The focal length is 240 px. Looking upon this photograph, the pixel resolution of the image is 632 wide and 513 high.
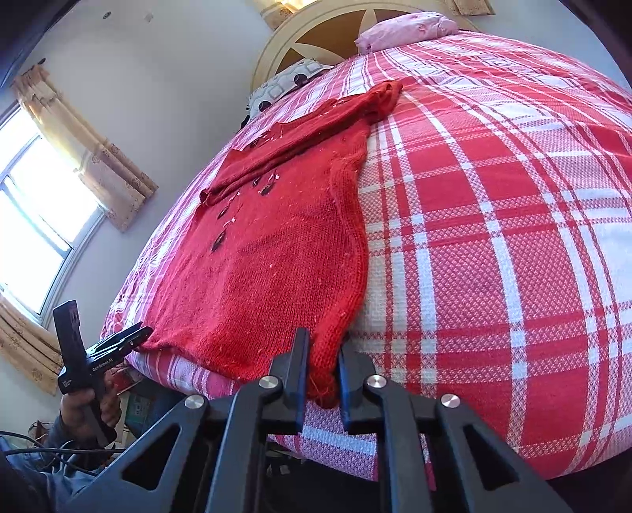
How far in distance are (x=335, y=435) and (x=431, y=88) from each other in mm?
416

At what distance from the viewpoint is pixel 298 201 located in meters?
0.203

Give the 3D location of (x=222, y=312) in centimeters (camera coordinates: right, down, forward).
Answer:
(-7.3, 3.1, 17.2)

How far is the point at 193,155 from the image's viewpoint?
5.637ft

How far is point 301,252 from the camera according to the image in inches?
6.30

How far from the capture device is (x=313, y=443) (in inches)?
3.76

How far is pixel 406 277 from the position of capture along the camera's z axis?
0.117 meters

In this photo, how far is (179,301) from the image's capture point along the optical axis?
0.814 ft

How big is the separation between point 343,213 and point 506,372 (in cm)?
12.2

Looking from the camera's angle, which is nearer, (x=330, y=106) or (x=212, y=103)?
(x=330, y=106)

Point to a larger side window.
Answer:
[35, 205]

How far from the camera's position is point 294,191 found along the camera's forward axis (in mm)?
226

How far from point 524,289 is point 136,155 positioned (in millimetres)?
2055

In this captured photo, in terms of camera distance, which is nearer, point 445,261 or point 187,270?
point 445,261

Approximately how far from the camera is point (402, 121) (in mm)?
210

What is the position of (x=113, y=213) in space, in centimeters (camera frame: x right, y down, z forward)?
(-133.5, -38.2, 112.5)

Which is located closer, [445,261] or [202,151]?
[445,261]

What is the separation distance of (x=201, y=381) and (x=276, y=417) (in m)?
0.134
